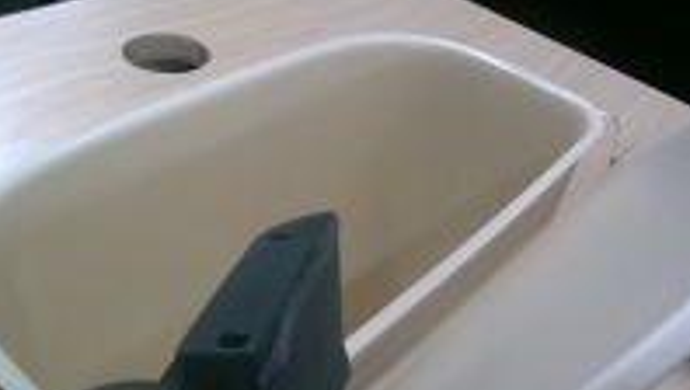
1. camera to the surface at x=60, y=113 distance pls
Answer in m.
Approximately 0.409 m.
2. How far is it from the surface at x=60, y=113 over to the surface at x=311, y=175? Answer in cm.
It's about 23.6 cm.
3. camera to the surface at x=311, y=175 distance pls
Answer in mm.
Close to 217 mm.
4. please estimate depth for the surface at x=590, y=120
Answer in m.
Around 0.201 m.
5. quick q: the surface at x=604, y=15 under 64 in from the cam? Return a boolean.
true
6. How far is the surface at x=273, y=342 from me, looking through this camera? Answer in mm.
It's 76 mm away.
